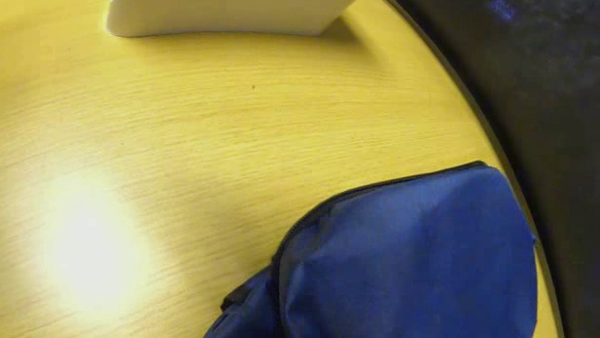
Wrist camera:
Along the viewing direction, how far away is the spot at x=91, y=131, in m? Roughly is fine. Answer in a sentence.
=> The spot at x=91, y=131 has a depth from the camera of 0.14 metres.
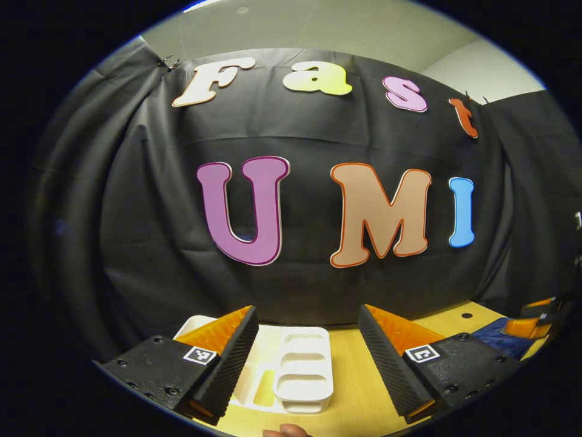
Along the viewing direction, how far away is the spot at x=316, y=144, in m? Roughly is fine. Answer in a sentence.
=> The spot at x=316, y=144 has a depth from the camera of 0.34 metres.
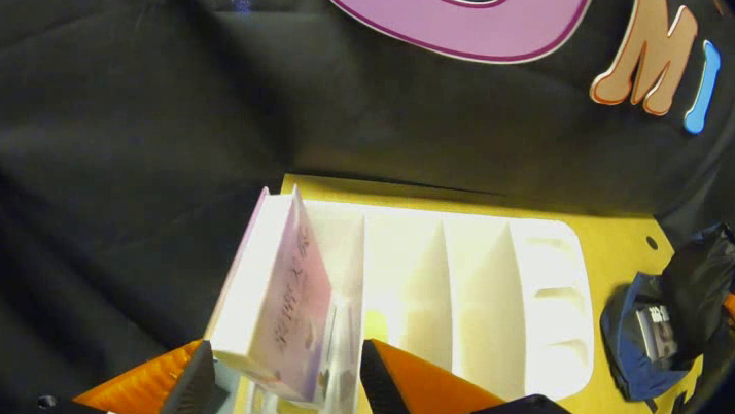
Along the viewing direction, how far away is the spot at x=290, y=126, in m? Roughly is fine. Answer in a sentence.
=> The spot at x=290, y=126 has a depth from the camera of 0.40 metres.
